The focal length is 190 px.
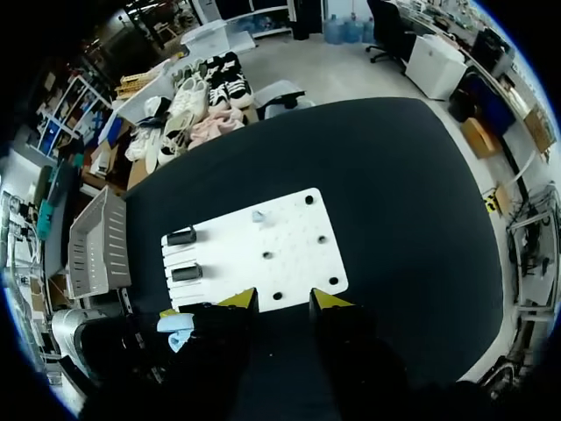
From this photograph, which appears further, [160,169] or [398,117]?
[160,169]

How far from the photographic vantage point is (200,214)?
0.996ft

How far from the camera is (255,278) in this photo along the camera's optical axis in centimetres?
25.8

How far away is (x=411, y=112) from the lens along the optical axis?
0.302 meters

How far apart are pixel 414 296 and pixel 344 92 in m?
1.673

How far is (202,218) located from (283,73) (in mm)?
1905

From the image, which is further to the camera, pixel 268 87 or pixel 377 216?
pixel 268 87

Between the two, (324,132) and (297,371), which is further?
(324,132)

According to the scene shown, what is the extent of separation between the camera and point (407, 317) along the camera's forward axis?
0.709 ft

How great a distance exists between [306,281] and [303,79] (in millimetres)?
1846

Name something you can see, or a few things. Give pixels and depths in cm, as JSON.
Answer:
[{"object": "case", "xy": [180, 325], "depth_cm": 11.8}, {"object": "board", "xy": [264, 264], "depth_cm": 26.2}]

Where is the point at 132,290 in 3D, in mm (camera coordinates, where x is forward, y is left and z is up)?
(292, 344, -160)

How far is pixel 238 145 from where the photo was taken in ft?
1.076

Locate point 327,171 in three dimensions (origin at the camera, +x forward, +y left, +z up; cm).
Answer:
(29.0, -7.0, 8.0)

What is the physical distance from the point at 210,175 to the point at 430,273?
42.6 centimetres

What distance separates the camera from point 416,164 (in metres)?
0.272

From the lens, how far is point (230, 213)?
0.288m

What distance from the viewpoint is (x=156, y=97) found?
1.966ft
